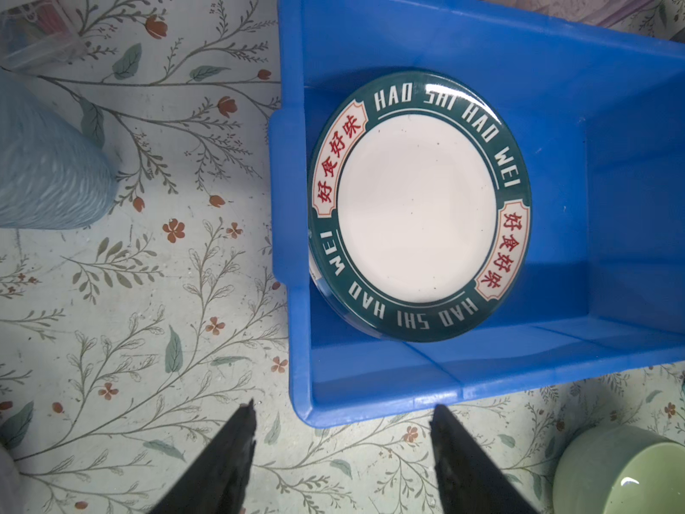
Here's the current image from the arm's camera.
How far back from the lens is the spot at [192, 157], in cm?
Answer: 23.3 cm
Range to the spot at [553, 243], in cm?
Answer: 32.1 cm
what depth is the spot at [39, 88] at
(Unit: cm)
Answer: 20.7 cm
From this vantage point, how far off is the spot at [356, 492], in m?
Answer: 0.270 m
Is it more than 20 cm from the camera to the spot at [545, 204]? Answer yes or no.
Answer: Yes
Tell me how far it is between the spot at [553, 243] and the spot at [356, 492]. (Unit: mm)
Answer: 315 mm
